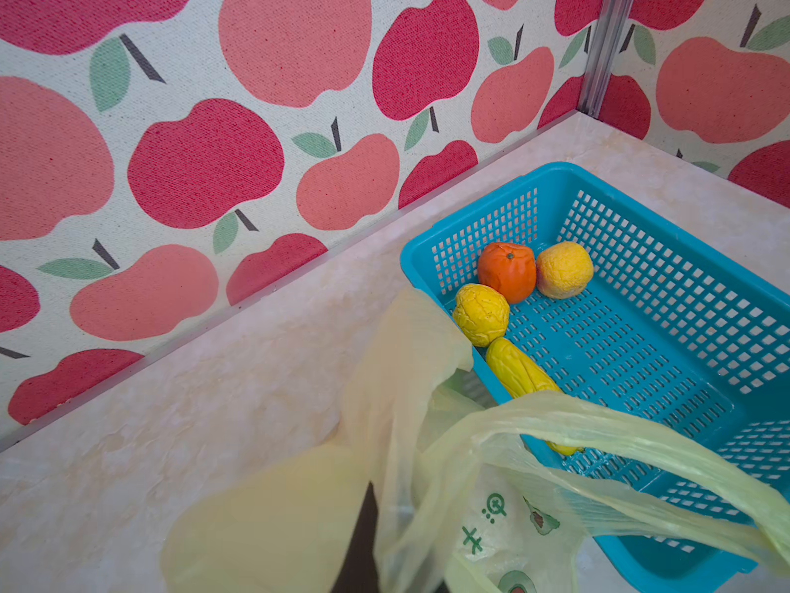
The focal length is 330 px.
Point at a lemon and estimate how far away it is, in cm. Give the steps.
Pixel: (481, 314)
Edges: (453, 311), (508, 320)
Size in the image = √((508 - 453)² + (320 - 311)²) = 56 px
Real size ≈ 6.2 cm
Depth = focal length × real size / size in the image = 330 × 6.2 / 56 = 36.5 cm
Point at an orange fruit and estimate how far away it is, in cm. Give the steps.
Pixel: (507, 262)
Edges: (478, 274), (536, 274)
Size in the image = 536 - 478 = 58 px
Real size ≈ 7.0 cm
Depth = focal length × real size / size in the image = 330 × 7.0 / 58 = 39.8 cm
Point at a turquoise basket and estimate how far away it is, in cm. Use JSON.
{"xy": [681, 342], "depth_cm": 37.1}
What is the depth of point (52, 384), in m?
0.490
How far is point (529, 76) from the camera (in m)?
0.598
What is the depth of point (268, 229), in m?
0.520
